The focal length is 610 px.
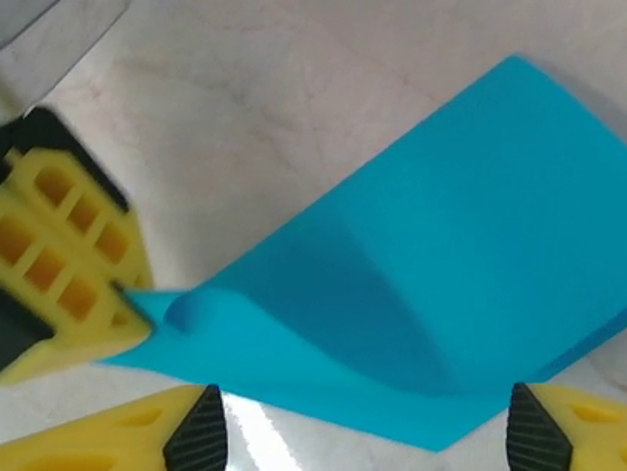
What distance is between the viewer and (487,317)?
188mm

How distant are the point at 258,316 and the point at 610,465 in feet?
0.376

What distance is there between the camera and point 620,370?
0.174m

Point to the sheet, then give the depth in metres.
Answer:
[487, 233], 0.194 metres

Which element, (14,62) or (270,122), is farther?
(270,122)

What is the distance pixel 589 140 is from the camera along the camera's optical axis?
0.188 m

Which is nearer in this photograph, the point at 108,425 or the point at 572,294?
the point at 108,425

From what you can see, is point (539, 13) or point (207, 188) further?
point (207, 188)

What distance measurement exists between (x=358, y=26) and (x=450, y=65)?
0.043m

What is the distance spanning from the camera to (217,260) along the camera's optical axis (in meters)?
0.238

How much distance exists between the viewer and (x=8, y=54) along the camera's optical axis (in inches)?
3.64

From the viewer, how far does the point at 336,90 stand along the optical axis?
0.763 ft

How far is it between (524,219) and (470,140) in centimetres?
3.4

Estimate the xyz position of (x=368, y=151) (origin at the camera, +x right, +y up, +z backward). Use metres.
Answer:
(0.021, 0.031, -0.221)

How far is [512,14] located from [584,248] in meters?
0.090

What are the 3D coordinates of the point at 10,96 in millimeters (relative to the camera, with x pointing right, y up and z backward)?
(-47, 22, -95)

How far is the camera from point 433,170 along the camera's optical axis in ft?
0.681

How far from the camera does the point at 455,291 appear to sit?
194 millimetres
